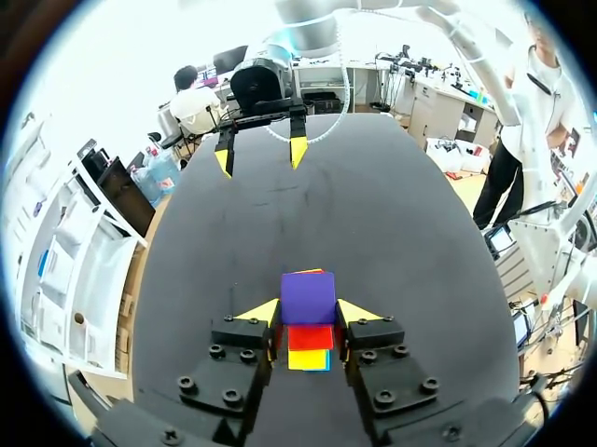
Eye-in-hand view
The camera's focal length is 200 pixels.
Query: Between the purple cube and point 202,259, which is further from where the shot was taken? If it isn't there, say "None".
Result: Farther: point 202,259
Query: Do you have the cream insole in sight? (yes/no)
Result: no
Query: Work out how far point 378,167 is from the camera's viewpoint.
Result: It's roughly 407 mm from the lens.
